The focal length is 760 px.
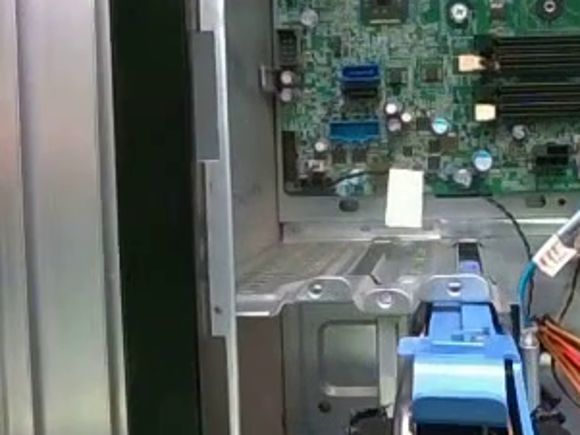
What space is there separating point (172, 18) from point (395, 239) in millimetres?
164

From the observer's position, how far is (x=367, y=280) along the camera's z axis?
22.0cm

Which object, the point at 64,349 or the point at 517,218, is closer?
the point at 517,218

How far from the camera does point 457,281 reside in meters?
0.21

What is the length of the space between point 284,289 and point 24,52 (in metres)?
0.24

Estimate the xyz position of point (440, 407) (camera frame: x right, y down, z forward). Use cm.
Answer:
(2.7, 3.4, 13.7)

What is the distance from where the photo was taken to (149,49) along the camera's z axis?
188 millimetres

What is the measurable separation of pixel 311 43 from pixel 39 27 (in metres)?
0.14

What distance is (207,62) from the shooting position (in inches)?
7.53

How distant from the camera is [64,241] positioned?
0.39m

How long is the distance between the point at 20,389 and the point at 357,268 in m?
0.23

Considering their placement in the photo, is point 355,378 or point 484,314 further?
point 355,378

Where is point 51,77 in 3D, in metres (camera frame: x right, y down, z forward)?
(-0.115, -0.069, 0.386)

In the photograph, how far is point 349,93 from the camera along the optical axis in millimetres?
330

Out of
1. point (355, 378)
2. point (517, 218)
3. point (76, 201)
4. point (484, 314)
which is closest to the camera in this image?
point (484, 314)

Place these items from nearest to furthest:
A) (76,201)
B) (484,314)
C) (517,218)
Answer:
(484,314) < (517,218) < (76,201)

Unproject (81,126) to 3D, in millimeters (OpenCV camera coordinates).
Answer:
(-100, -45, 385)

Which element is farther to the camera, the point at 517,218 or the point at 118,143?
the point at 517,218

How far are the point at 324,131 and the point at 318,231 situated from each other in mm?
46

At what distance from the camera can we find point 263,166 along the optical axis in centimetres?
32.2

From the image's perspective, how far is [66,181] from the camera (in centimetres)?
39.0

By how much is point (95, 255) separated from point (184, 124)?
217 mm

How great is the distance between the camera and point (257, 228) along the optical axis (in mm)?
310
